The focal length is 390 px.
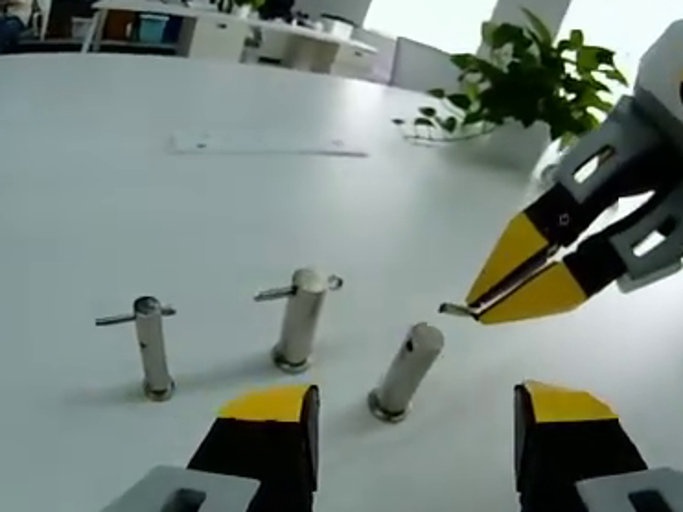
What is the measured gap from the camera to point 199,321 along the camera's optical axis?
240 millimetres

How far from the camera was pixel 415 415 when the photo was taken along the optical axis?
22.3 cm

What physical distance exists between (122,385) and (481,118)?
77.4 centimetres

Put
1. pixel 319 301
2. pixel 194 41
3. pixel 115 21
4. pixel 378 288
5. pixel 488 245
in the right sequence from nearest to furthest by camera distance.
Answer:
1. pixel 319 301
2. pixel 378 288
3. pixel 488 245
4. pixel 194 41
5. pixel 115 21

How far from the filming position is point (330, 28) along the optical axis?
3437 mm

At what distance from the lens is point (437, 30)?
317.9 cm

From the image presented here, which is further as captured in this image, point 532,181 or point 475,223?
point 532,181

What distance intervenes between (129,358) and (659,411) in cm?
42.2

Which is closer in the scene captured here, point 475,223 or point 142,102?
point 475,223

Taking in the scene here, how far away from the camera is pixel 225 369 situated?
218mm

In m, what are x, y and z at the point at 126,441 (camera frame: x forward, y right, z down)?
(0.159, -0.112, 0.094)

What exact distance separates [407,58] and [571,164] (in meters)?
1.645

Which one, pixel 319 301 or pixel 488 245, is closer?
pixel 319 301

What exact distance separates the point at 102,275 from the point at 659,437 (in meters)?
0.456

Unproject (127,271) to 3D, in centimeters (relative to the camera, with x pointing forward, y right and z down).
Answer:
(25.4, -15.6, 1.5)

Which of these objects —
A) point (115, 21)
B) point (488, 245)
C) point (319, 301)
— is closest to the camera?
point (319, 301)

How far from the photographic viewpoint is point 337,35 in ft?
11.224

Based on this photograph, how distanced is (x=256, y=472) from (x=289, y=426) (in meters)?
0.018

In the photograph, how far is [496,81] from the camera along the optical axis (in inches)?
28.05

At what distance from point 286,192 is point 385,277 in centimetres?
15.3

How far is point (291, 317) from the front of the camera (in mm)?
210

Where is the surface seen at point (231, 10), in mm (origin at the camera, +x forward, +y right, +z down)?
(2755, -1033, -2027)

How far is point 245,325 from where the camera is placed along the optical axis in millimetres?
251
